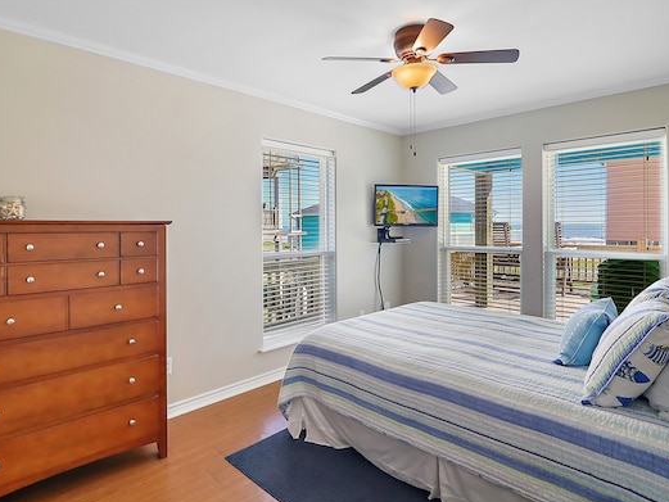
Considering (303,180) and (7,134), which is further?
(303,180)

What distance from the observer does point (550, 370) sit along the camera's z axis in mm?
2087

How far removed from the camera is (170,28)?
7.74 ft

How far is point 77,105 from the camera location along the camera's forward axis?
97.4 inches

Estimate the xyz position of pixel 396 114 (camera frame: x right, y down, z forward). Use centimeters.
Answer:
(64, -143, 431)

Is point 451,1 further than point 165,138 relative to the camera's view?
No

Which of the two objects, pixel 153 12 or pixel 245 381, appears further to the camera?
pixel 245 381

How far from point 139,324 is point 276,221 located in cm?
173

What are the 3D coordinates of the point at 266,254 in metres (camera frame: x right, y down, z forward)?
(-0.63, 0.03, 3.71)

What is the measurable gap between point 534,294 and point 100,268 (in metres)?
3.77

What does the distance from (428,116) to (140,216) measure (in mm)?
3067

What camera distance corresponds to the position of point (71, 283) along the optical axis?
2062 mm

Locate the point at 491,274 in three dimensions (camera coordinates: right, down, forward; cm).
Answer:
(169, 25, 453)

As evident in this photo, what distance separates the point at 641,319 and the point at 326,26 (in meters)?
2.15

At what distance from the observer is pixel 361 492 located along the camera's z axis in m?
2.15

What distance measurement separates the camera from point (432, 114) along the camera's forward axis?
432cm

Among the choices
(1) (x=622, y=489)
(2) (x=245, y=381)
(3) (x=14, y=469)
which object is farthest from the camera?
(2) (x=245, y=381)

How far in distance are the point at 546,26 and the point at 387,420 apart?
2.44m

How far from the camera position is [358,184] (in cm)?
450

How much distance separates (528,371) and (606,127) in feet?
8.85

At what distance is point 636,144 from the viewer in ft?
11.9

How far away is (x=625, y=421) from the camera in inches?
63.1

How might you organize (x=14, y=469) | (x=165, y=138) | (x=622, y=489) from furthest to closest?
(x=165, y=138) → (x=14, y=469) → (x=622, y=489)
